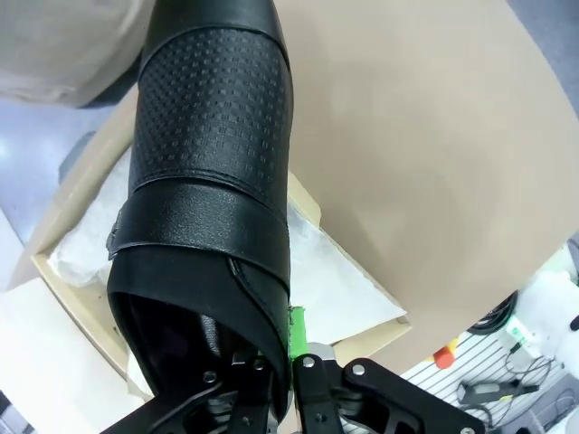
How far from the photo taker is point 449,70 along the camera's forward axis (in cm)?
35.5

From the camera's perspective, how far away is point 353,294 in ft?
1.16

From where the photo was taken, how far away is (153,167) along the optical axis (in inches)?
4.08

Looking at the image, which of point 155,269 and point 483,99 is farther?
point 483,99

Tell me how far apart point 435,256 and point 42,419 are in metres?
0.64

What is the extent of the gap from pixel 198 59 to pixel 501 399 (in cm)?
88.4

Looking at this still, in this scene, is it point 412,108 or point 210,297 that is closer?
point 210,297

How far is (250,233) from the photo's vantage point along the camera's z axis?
0.10 metres

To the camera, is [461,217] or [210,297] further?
[461,217]

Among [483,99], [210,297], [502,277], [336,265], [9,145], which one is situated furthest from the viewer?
[9,145]

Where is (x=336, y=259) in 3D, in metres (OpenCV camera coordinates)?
(0.047, 0.030, 0.318)

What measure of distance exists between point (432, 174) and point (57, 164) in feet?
6.00

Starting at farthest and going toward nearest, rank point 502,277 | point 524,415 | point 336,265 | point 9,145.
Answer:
point 9,145, point 524,415, point 502,277, point 336,265

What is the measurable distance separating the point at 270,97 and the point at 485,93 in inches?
15.10

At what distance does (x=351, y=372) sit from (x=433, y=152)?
36.4cm

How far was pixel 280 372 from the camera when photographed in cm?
10.1

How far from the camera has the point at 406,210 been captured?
0.41 meters

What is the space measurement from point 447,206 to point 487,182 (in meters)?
0.07

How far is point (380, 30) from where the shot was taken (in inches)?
13.87

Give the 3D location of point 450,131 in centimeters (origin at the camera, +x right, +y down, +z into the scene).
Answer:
(20.9, -12.5, 37.7)

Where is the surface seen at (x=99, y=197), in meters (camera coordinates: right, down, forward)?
(-0.229, -0.037, 0.351)

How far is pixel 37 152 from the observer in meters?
1.47

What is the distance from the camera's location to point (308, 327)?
1.332ft
